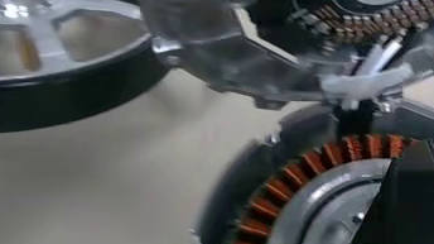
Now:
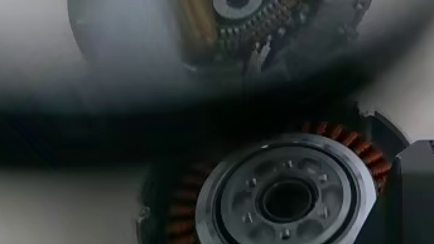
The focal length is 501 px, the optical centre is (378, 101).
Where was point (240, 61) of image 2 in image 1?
[355, 55]
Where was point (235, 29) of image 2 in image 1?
[364, 18]
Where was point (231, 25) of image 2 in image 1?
[361, 12]
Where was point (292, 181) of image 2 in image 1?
hidden
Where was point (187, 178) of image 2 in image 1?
[258, 201]
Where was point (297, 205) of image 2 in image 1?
out of view
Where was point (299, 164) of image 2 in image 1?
hidden
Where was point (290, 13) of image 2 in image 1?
out of view
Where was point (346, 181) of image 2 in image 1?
out of view
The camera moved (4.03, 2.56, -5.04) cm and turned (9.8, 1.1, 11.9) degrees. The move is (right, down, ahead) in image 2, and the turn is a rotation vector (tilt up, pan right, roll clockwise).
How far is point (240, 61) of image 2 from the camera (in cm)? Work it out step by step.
Match in image 1: (355, 55)
Lens distortion: small
Without the rotation = (355, 55) rotated by (-9.8, -1.1, -11.9) degrees = (345, 147)
Parallax in x = 345 − 240 = 105 px
Pixels from centre = 345 − 378 = -33 px
Depth = (focal length × move right − pixels from centre × move ahead) ÷ parallax = (501 × 4.03 − (-33) × (-5.04)) ÷ 105 = (2019.03 − 166.32) ÷ 105 = 1852.71 ÷ 105 = 17.6 cm
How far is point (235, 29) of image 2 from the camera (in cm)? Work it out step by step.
Match in image 1: (364, 18)
Lens distortion: small
Without the rotation = (364, 18) rotated by (-9.8, -1.1, -11.9) degrees = (347, 109)
Parallax in x = 347 − 235 = 112 px
Pixels from centre = 347 − 378 = -31 px
Depth = (focal length × move right − pixels from centre × move ahead) ÷ parallax = (501 × 4.03 − (-31) × (-5.04)) ÷ 112 = (2019.03 − 156.24) ÷ 112 = 1862.79 ÷ 112 = 16.6 cm
